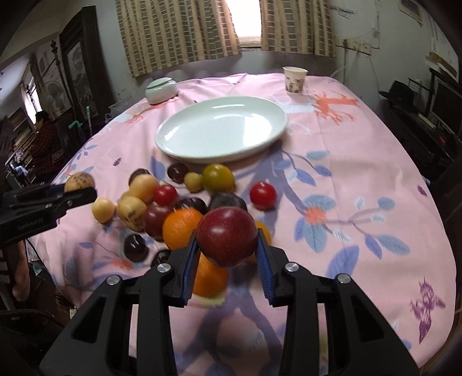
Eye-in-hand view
Query: If a robot cleared objects in order of distance from the camera, nearest first, would the paper cup be cleared before the dark red fruit at (227, 232)?
Result: no
Query: If the paper cup is ranked as more distant from the camera than the dark red fruit at (227, 232), is that ranking wrong or correct?
Result: correct
Query: When a scanner sweeps this picture from top to bottom, does it reach the paper cup earlier than the dark red fruit at (227, 232)?
Result: yes
